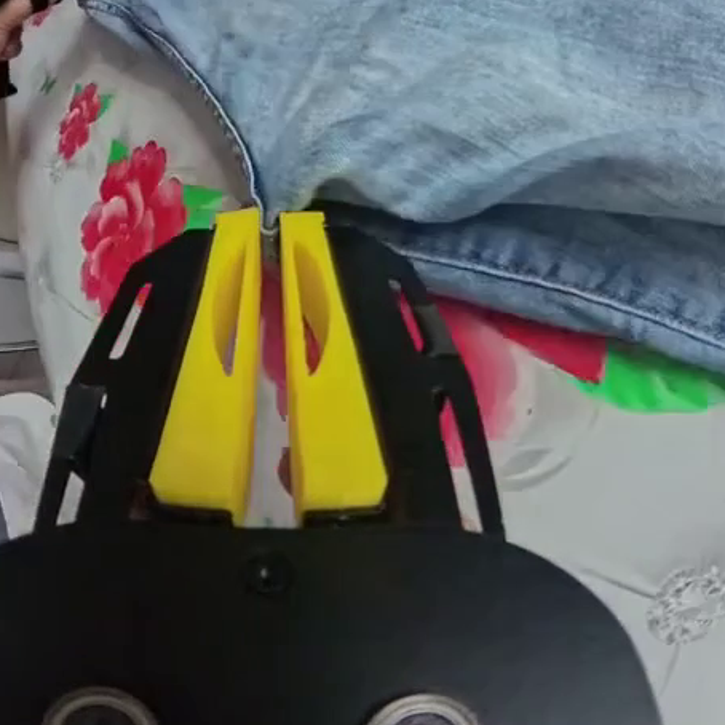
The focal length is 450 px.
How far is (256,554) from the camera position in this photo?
2.12 inches

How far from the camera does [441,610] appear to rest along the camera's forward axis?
2.08 inches

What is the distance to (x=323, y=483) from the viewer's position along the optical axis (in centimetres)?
6.9

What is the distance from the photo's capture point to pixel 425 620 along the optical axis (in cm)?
5.2

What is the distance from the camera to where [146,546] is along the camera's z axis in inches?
2.03

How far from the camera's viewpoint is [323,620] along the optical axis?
0.165 ft

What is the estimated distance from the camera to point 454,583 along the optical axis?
0.183 ft

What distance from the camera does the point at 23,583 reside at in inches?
1.72

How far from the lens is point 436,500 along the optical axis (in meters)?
0.070
